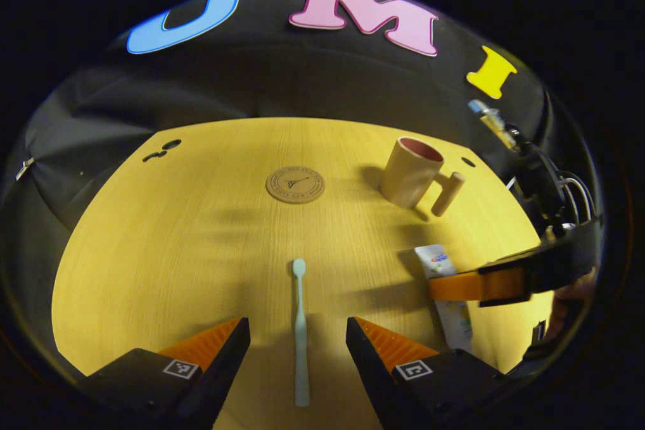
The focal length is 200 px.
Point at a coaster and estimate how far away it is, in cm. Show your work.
Pixel: (296, 184)
Edge pixels: (266, 184), (324, 184)
Apparent size = 324 - 266 = 58 px
Actual size ≈ 9.2 cm
Distance from the camera = focal length * actual size / apparent size = 200 * 9.2 / 58 = 31.7 cm
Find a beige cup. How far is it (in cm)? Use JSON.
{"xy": [414, 165], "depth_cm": 22.5}
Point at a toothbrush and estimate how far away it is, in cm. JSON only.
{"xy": [298, 265], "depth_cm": 22.0}
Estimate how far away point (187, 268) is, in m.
0.21
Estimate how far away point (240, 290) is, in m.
0.20
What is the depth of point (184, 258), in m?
0.22
